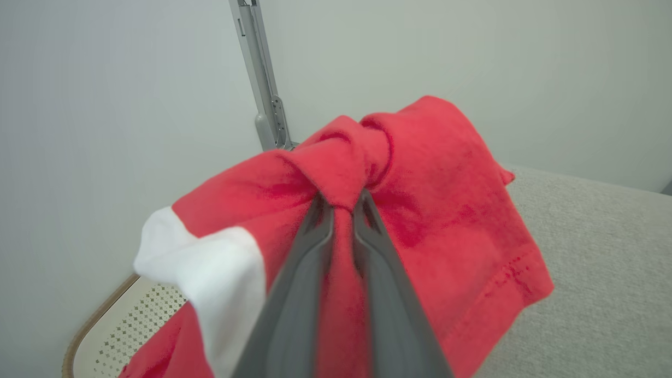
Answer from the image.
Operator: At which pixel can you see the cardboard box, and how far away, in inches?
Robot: not found
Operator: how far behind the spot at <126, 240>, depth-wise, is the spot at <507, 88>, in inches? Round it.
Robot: 3
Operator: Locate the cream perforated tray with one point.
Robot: <121, 331>
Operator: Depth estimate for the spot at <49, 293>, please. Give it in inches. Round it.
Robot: 14
